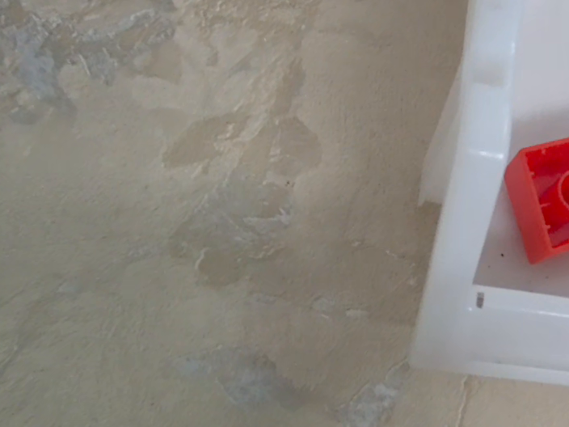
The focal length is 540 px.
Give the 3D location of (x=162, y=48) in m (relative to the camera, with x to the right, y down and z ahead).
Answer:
(-0.036, -0.049, 0.206)

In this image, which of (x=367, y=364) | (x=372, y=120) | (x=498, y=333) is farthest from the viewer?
(x=372, y=120)

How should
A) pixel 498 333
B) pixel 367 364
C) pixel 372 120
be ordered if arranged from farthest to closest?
pixel 372 120 > pixel 367 364 > pixel 498 333

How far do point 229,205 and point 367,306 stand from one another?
53mm

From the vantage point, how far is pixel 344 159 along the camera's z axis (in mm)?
189

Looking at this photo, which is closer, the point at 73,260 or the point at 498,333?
the point at 498,333

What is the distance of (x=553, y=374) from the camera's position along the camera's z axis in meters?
0.132

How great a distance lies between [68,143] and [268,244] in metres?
0.067

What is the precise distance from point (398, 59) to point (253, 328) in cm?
10.0

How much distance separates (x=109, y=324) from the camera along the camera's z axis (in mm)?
184

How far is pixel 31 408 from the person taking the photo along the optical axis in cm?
18.0

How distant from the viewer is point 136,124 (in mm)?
200

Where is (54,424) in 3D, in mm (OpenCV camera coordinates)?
(-63, 58, 178)

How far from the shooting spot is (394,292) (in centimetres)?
17.6

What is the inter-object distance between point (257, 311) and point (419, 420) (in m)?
0.061

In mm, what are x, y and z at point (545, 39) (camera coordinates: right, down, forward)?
(95, -61, 189)

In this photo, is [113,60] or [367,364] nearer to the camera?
[367,364]

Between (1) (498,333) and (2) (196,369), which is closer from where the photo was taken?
(1) (498,333)

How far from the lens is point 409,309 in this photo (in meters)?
0.174

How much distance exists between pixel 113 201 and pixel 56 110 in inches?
1.30

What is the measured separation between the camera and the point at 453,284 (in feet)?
0.398

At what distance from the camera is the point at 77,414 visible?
0.585 feet
